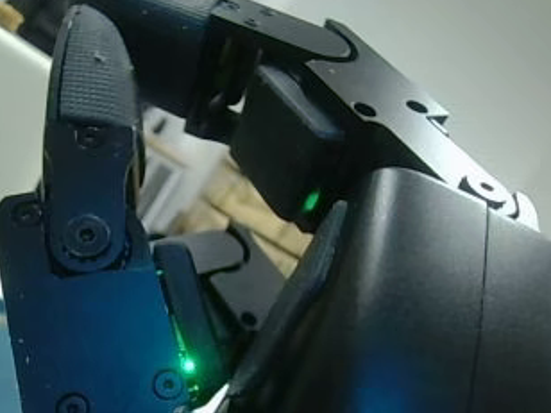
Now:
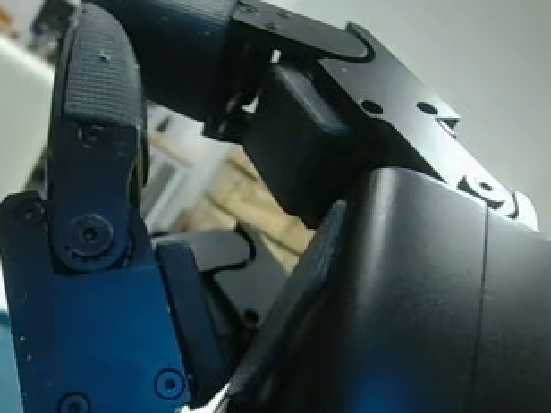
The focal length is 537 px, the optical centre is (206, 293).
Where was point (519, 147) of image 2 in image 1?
[513, 149]
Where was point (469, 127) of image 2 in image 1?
[463, 123]
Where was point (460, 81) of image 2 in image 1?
[455, 83]
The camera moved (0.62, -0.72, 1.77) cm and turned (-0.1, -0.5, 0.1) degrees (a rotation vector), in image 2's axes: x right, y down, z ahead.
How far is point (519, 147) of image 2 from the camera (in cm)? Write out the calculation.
Match in image 1: (513, 149)
Lens distortion: small
Without the rotation = (513, 149) rotated by (0.1, 0.5, -0.1) degrees = (519, 147)
Disparity in x = 519 - 519 = 0 px, too small to triangulate
Estimated depth ≈ 306.2 cm
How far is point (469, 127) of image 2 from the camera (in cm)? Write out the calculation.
Match in image 1: (463, 123)
Lens distortion: small
Without the rotation = (463, 123) rotated by (0.1, 0.5, -0.1) degrees = (469, 121)
Disparity in y = 121 - 127 = -6 px, too small to triangulate
Estimated depth ≈ 303.9 cm
